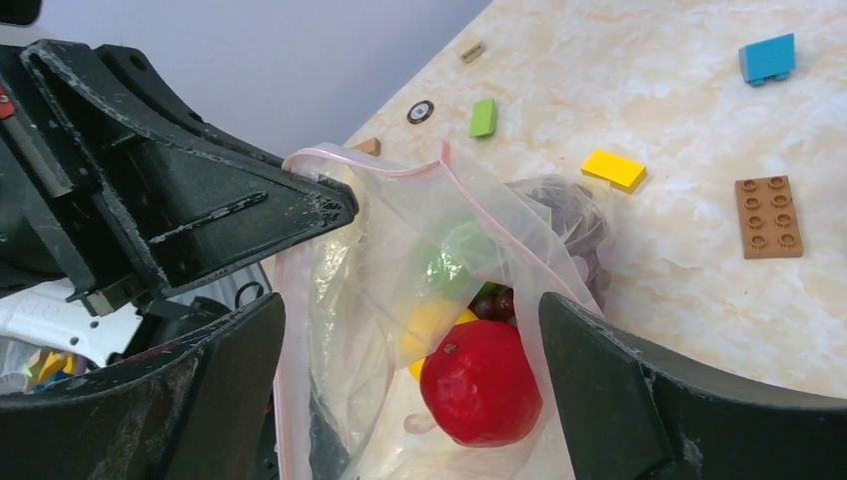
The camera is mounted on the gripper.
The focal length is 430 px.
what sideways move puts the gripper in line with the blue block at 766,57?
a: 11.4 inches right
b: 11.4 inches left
a
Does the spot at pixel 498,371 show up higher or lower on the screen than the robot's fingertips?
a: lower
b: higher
a
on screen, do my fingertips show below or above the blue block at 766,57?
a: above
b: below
b
